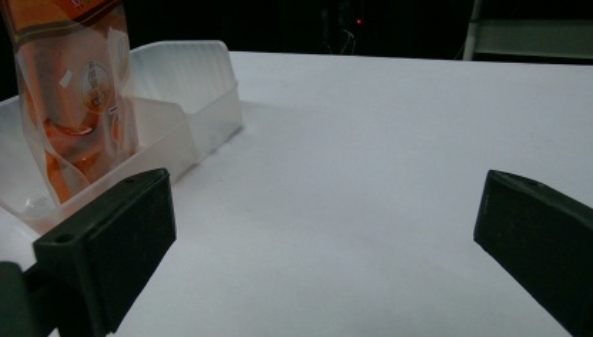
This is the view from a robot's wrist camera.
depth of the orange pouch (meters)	0.196
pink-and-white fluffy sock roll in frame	N
